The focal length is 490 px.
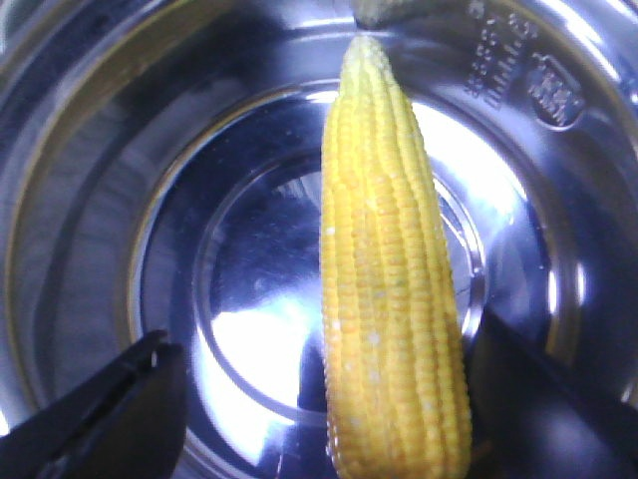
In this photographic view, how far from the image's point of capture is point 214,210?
0.227m

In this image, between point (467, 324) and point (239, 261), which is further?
point (239, 261)

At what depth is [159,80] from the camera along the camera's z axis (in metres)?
0.182

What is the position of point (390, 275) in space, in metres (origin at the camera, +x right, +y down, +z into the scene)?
(0.020, 0.013, 0.131)

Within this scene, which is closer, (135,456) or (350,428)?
(135,456)

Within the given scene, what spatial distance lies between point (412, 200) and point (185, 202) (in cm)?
11.5

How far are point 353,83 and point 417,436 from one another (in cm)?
10.7

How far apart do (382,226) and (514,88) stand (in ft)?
0.270

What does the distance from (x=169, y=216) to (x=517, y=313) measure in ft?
0.493

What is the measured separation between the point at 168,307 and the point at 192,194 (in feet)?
0.167

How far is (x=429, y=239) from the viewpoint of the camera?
0.140 metres

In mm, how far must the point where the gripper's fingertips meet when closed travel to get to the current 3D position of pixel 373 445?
23

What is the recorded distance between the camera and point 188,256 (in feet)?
0.725

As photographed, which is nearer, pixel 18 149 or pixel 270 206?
pixel 18 149

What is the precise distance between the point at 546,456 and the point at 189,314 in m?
0.161

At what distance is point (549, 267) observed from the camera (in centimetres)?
19.2

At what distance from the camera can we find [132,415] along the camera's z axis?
0.294ft

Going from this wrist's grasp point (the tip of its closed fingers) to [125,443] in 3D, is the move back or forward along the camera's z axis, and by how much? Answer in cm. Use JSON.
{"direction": "back", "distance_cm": 2.9}

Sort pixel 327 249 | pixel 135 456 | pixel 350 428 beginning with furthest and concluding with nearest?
pixel 327 249 → pixel 350 428 → pixel 135 456

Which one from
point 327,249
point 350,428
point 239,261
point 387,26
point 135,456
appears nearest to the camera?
point 135,456

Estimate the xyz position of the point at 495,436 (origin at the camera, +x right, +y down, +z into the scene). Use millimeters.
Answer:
(38, 44, 105)

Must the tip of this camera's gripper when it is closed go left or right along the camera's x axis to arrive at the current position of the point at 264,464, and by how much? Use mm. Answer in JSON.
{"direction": "left", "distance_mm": 22}

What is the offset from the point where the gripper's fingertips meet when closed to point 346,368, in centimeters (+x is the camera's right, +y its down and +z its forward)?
(0.5, 0.4, 1.0)

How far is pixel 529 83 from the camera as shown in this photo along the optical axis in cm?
17.1

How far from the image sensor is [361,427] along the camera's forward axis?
0.392ft

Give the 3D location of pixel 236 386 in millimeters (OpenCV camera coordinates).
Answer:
(-33, 66, 205)

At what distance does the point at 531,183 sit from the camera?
0.648ft
